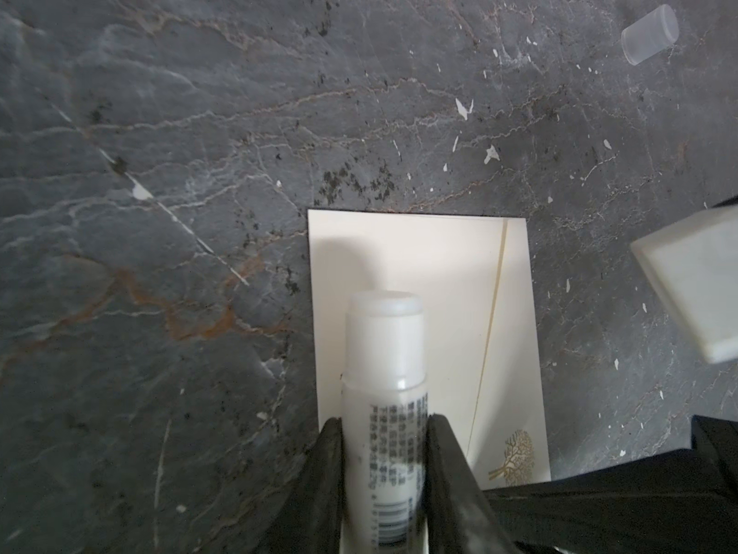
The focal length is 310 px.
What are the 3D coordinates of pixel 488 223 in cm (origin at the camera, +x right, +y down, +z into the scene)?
(5.6, -2.4, 14.0)

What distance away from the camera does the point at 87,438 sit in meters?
0.081

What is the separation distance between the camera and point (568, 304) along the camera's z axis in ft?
0.535

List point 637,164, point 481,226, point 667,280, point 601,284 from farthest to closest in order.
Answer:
1. point 637,164
2. point 601,284
3. point 481,226
4. point 667,280

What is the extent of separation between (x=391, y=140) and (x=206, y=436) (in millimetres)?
111

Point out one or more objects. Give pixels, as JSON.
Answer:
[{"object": "clear cap", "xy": [650, 35]}, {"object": "small white glue stick", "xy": [385, 364]}]

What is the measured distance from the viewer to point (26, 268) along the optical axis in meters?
0.077

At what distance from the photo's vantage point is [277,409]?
99 millimetres

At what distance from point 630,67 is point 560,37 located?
0.289ft

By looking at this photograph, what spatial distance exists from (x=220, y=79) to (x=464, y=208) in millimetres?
101

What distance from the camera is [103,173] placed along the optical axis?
84 mm

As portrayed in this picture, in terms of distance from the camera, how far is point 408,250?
12.1 centimetres

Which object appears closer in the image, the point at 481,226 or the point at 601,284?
the point at 481,226

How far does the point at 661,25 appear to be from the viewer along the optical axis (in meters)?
0.190

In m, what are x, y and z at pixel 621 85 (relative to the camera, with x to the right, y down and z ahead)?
(0.182, -0.128, 0.205)

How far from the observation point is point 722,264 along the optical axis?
6.4 centimetres

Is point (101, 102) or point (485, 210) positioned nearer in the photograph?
point (101, 102)

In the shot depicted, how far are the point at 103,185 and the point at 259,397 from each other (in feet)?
0.224
